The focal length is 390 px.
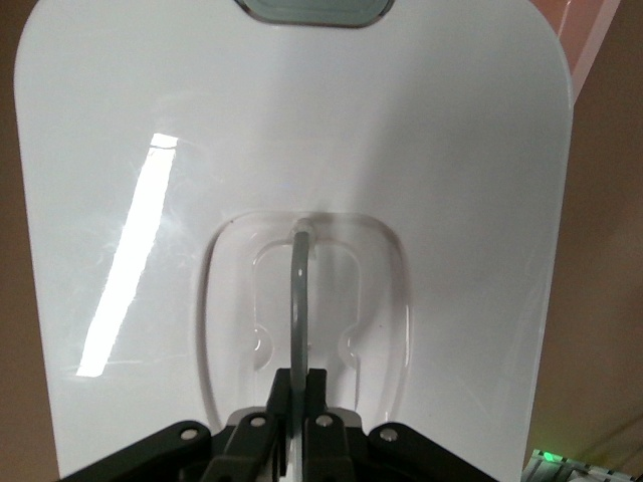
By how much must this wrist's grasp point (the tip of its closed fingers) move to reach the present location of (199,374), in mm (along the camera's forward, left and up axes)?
(31, 53, -3)

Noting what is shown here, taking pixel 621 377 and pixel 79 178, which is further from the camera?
pixel 621 377

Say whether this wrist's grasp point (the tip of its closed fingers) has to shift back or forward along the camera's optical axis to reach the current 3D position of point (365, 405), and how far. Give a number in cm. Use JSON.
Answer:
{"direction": "forward", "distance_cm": 4.0}

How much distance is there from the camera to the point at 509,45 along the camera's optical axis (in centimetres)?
16.6

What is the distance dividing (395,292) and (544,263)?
74 mm

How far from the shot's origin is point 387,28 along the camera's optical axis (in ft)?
0.532

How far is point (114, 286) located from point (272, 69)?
0.123 m

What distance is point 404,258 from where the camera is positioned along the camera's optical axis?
0.188m

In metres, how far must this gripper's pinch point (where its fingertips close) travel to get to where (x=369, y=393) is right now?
0.053

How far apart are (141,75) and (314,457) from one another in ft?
0.515

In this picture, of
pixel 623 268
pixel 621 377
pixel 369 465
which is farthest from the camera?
pixel 621 377

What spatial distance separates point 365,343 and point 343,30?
0.145 metres

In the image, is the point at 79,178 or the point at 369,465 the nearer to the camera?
the point at 369,465

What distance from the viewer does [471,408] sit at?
0.684 ft

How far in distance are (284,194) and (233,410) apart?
11.6cm

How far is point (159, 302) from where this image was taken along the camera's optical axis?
18.8 centimetres

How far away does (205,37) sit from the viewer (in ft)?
0.521

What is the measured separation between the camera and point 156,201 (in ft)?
0.577

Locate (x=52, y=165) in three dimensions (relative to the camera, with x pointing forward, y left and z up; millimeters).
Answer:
(164, 116, 34)

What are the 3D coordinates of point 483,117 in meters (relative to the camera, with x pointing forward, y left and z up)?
(0.173, -0.071, 0.057)

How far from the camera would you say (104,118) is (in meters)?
0.163

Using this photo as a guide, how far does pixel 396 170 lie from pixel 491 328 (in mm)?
96

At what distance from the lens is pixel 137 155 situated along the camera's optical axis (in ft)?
0.555

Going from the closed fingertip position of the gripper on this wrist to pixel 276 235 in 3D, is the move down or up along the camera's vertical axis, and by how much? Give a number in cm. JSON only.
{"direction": "up", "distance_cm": 6.7}

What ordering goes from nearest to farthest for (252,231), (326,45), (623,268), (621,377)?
(326,45) → (252,231) → (623,268) → (621,377)

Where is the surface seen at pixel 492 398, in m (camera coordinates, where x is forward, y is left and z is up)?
(0.207, -0.090, -0.082)
